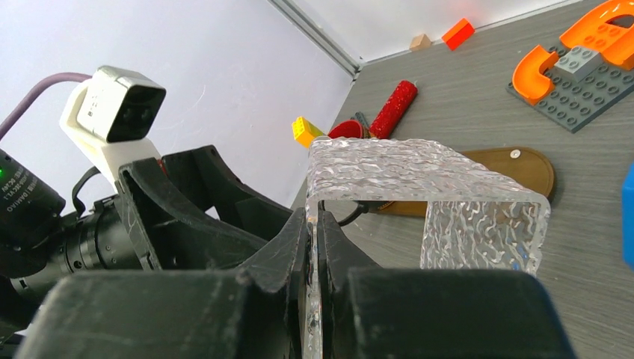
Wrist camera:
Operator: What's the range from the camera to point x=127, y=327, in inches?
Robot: About 1.2 in.
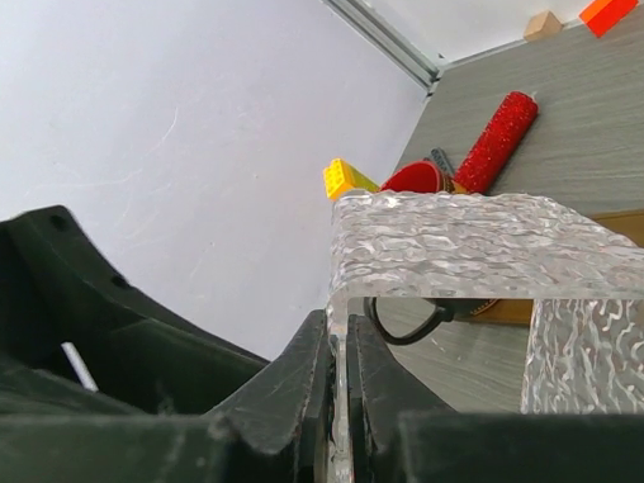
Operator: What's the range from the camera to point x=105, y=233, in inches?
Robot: About 28.8 in.
